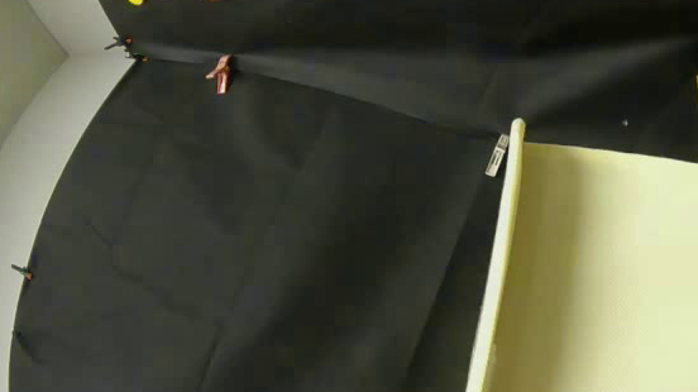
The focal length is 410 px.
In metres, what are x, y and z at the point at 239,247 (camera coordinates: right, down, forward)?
(-0.231, 0.111, 0.846)

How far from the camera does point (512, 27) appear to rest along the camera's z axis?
626mm

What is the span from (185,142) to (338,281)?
586 millimetres

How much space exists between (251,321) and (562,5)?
84.7 cm

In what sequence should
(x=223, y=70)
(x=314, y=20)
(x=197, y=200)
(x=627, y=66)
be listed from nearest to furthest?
(x=627, y=66)
(x=314, y=20)
(x=197, y=200)
(x=223, y=70)

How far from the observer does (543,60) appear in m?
0.658

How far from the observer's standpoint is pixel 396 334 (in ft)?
2.318

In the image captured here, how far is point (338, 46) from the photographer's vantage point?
868 millimetres

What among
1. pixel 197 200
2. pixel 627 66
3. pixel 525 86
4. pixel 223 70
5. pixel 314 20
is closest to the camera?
pixel 627 66

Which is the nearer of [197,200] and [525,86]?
[525,86]

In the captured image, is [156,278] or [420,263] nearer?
[420,263]

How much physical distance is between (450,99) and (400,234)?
1.113ft

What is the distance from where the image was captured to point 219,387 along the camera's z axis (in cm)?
73.0

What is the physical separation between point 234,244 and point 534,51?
718 millimetres

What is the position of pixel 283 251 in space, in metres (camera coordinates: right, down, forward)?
(-0.132, 0.120, 0.821)

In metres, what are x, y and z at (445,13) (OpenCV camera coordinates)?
(0.143, -0.383, 0.662)

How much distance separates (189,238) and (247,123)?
33.2 cm

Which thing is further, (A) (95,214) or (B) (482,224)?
(A) (95,214)

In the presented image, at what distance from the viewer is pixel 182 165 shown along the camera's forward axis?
977 millimetres

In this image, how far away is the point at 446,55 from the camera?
0.765 m

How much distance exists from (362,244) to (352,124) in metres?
0.313

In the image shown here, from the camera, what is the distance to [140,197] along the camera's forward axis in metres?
0.967

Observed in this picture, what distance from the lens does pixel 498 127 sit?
2.615ft
